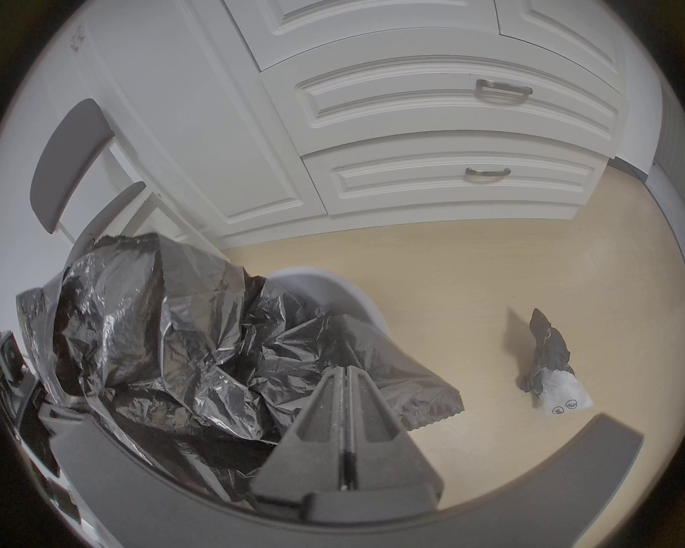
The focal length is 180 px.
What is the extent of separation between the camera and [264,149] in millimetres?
334

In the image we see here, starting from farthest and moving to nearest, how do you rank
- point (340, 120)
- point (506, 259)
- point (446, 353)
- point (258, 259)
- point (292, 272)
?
point (258, 259) → point (506, 259) → point (446, 353) → point (340, 120) → point (292, 272)

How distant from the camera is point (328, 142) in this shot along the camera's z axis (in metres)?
0.313

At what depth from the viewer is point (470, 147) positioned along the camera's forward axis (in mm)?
275

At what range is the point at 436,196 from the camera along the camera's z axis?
15.63 inches

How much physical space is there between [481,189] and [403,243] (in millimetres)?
241

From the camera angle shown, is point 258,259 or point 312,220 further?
point 258,259

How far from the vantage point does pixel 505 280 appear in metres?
0.347

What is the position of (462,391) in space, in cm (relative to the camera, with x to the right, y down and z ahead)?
(22.8, 22.0, 27.5)

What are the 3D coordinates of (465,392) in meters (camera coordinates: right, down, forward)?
(0.232, 0.223, 0.272)

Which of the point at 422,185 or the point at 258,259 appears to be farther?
the point at 258,259

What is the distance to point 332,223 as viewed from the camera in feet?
1.773

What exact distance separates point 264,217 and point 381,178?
1.178 feet

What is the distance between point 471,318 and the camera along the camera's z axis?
1.103ft

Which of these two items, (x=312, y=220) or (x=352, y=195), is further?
(x=312, y=220)

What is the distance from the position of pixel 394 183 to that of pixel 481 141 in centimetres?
20.8

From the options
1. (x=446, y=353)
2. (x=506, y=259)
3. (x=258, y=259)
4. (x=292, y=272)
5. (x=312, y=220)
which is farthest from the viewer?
(x=258, y=259)

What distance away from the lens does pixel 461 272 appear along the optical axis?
1.288ft

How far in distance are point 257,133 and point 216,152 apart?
126 millimetres

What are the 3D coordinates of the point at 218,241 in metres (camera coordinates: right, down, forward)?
(-0.504, -0.135, 0.659)

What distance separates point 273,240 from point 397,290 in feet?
1.527

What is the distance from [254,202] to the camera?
1.563ft

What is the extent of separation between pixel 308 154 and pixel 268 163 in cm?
10.1
